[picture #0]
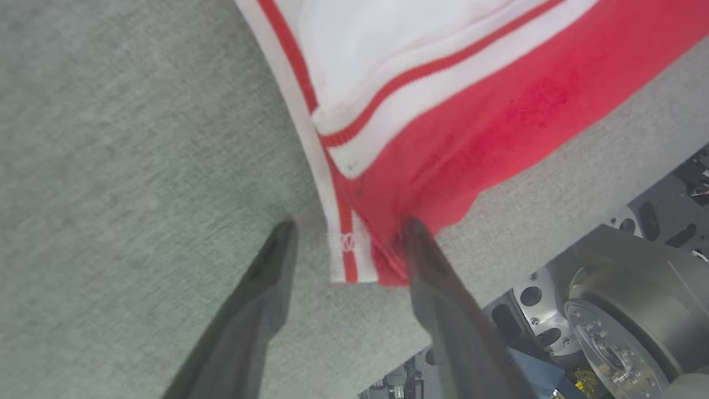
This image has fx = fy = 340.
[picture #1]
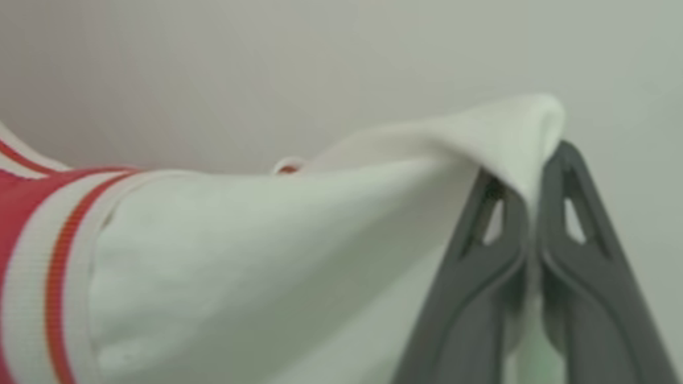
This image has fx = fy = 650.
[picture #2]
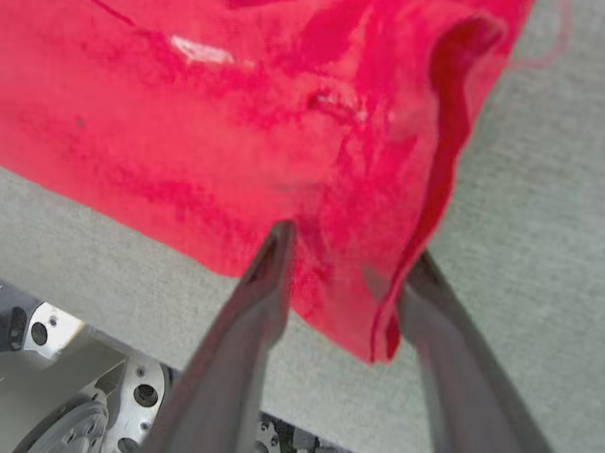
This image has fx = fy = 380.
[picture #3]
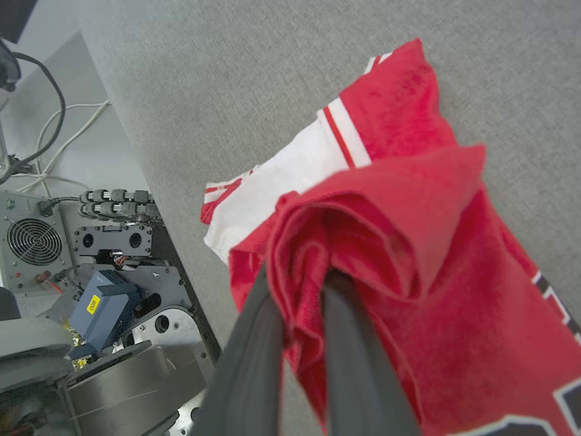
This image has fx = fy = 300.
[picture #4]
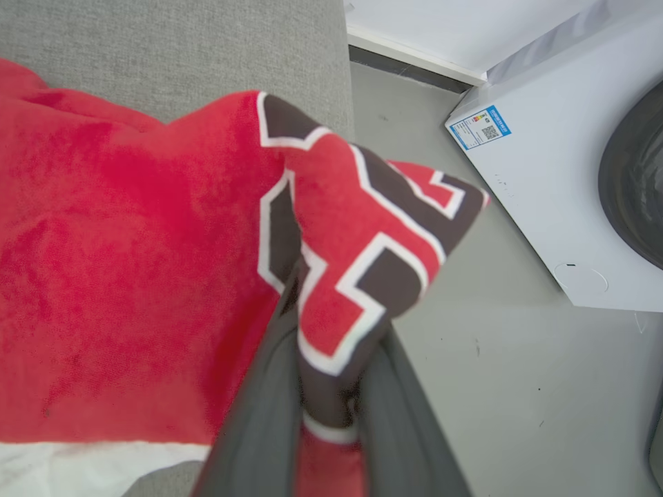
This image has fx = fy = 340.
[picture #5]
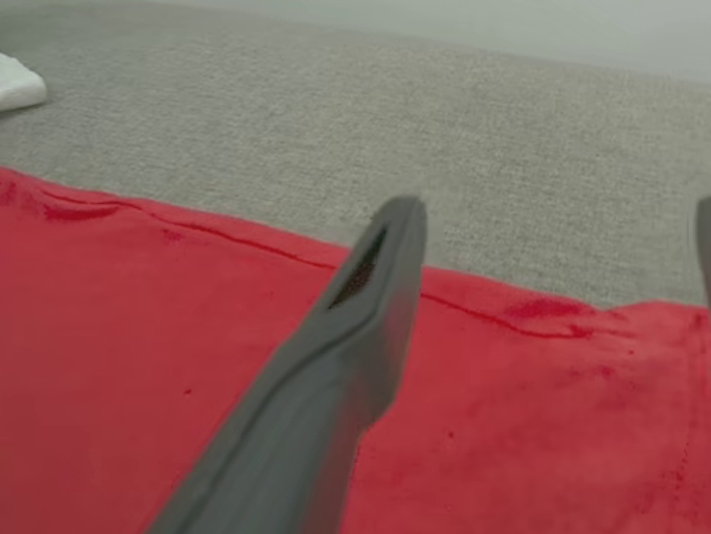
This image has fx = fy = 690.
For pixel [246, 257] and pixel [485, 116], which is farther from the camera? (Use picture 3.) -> pixel [485, 116]
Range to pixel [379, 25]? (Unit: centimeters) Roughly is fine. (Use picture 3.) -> 19
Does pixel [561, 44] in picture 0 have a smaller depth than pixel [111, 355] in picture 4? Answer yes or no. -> Yes
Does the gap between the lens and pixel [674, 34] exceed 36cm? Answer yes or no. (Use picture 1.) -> No
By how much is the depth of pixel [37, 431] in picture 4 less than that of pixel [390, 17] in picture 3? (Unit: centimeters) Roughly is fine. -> 8
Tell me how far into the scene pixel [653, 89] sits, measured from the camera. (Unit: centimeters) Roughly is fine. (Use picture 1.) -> 27
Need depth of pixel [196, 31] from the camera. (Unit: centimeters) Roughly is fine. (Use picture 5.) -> 40
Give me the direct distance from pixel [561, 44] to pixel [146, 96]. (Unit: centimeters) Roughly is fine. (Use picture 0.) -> 12
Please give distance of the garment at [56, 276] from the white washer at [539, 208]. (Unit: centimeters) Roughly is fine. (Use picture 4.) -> 85
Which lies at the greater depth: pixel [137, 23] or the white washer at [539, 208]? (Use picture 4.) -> white washer at [539, 208]
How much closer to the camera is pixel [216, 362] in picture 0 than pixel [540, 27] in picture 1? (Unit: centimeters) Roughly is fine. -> 22
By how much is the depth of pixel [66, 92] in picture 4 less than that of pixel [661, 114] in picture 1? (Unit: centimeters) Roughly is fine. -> 15
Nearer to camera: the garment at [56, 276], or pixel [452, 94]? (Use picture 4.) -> garment at [56, 276]
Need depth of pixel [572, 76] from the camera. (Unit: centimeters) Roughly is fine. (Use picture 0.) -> 11
